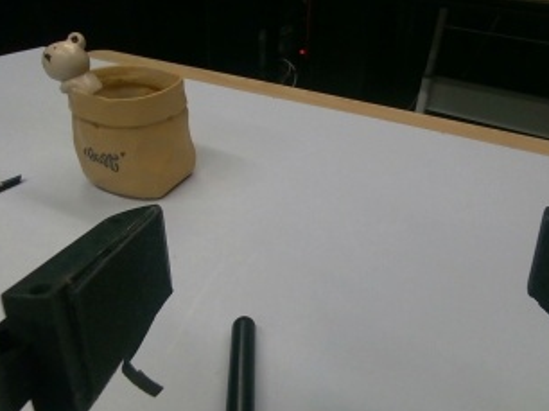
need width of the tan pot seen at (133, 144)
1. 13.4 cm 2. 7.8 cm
2

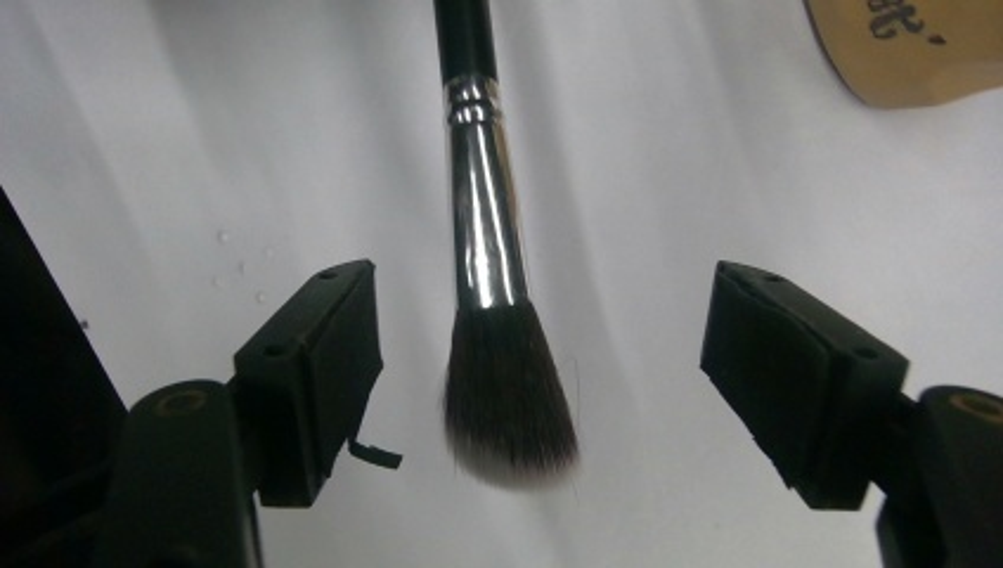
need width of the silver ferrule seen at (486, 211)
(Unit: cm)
1.0 cm

